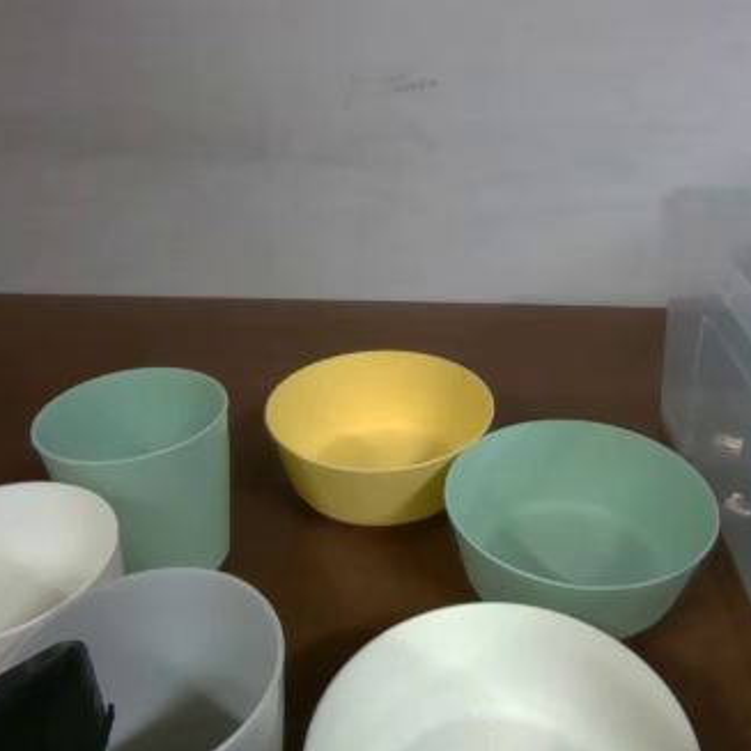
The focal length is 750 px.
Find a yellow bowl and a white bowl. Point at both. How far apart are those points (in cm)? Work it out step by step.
Yellow bowl: at (380, 412), depth: about 44.7 cm
White bowl: at (497, 722), depth: about 27.4 cm
Difference across the image: about 13.1 cm
Depth difference = 44.7 - 27.4 = 17.3 cm
Straight-line distance = sqrt(difference across the image^2 + depth difference^2) = sqrt(13.1^2 + 17.3^2) = 21.7 cm
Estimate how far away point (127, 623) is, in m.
0.24
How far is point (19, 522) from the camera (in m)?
0.29
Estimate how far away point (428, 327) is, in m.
0.59
